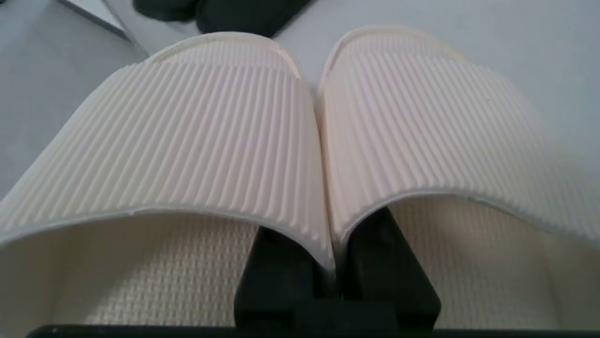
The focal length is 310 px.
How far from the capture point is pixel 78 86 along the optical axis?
1297 millimetres

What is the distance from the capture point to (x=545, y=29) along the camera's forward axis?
29.1 cm

